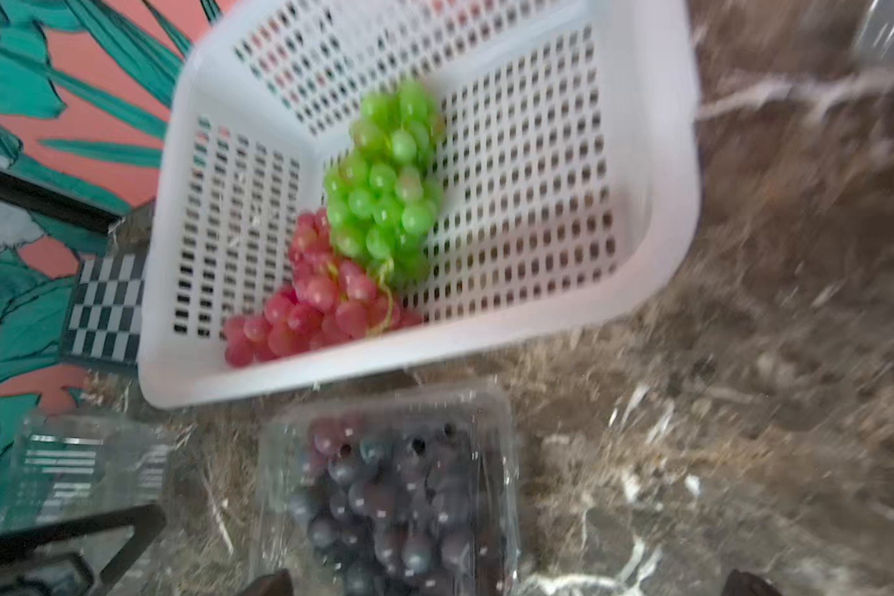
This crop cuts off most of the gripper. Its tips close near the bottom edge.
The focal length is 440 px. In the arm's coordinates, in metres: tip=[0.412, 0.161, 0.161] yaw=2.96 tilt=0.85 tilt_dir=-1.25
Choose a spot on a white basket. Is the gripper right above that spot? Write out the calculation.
White basket: at (545, 37)
Spot straight below the gripper: (646, 523)
Error right in the image ≈ -0.040 m
Error up in the image ≈ 0.289 m
Image right, in the arm's axes = (cos(yaw), sin(yaw)) = (cos(2.96), sin(2.96)) = (-0.984, 0.181)
Image up, in the arm's axes = (-sin(yaw), cos(yaw)) = (-0.181, -0.984)
Move = error right × image right + error up × image up = -0.040 × (-0.984, 0.181) + 0.289 × (-0.181, -0.984) = (-0.013, -0.292) m
Goal = tip + move = (0.412, 0.161) + (-0.013, -0.292) = (0.399, -0.131) m
Length of the move = √((-0.013)² + (-0.292)²) = 0.292 m
Lined up (within 0.02 m)? 0.292 ≥ 0.02, so no
